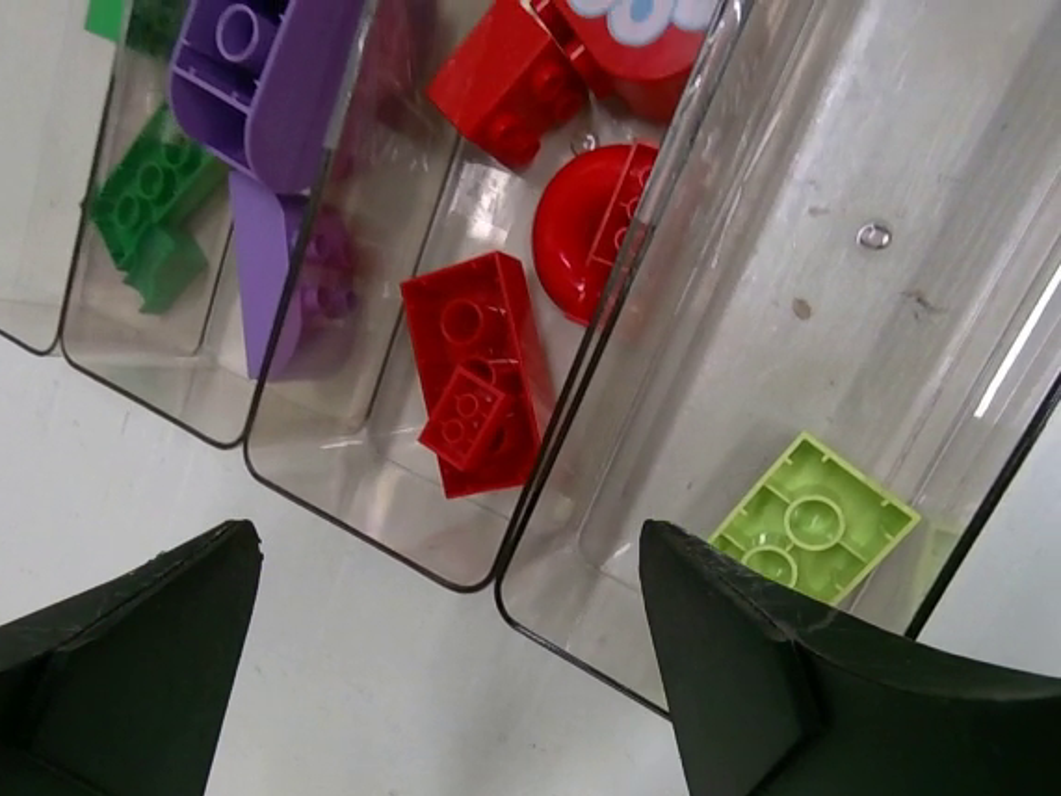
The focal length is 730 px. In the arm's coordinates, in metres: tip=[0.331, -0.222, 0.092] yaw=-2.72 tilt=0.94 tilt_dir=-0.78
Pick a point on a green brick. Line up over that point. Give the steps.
Green brick: pixel (814, 525)
Where the gripper would land: (560, 502)
Offset right in the picture: about 0.068 m
Offset up in the picture: about -0.002 m
Picture right, in the arm's axes = (cos(yaw), sin(yaw)) = (cos(-2.72), sin(-2.72)) = (-0.912, -0.409)
Picture up, in the arm's axes = (-sin(yaw), cos(yaw)) = (0.409, -0.912)
Move = offset right * picture right + offset up * picture up = 0.068 * (-0.912, -0.409) + (-0.002) * (0.409, -0.912) = (-0.063, -0.026) m
Target = tip + move = (0.331, -0.222) + (-0.063, -0.026) = (0.268, -0.248) m
Distance to move = sqrt((-0.063)^2 + (-0.026)^2) = 0.068 m
Lined up before moving (within 0.02 m)? 0.068 >= 0.02, so no
